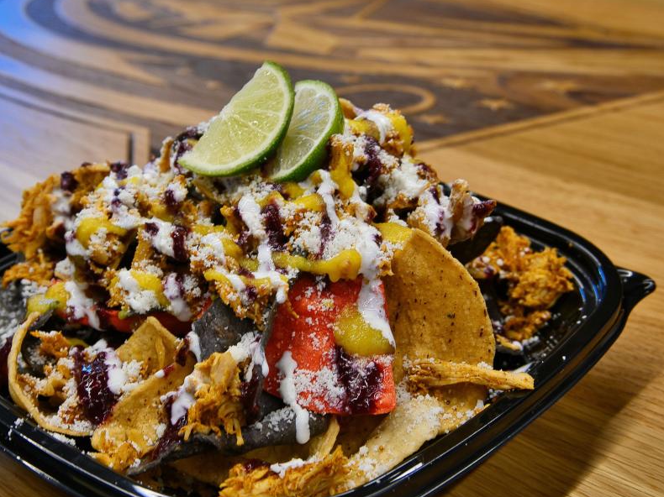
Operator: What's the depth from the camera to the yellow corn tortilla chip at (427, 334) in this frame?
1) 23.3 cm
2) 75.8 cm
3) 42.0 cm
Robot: 3)
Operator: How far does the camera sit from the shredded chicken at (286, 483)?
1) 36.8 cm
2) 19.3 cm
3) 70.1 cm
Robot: 1)
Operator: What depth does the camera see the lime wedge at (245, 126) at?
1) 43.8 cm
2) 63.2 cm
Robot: 1)
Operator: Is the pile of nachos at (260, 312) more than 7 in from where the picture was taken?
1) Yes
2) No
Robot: 1)
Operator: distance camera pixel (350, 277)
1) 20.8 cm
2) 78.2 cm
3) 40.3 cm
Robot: 3)
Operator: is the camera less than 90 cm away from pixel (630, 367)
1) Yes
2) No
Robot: 1)
